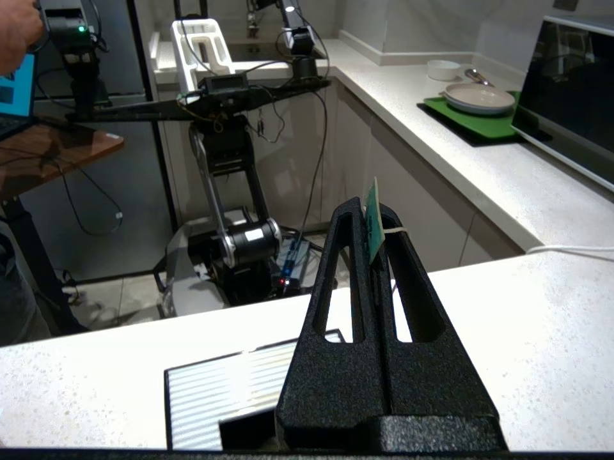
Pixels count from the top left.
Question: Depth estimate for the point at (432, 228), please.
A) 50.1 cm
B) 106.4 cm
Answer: B) 106.4 cm

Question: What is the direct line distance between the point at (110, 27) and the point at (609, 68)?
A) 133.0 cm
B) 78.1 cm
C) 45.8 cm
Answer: A) 133.0 cm

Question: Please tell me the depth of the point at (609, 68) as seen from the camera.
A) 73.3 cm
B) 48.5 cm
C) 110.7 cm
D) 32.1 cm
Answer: A) 73.3 cm

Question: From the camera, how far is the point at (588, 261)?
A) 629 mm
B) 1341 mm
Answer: A) 629 mm

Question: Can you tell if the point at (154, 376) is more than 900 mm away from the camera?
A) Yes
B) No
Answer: B) No

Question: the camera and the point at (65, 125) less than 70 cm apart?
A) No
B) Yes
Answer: A) No

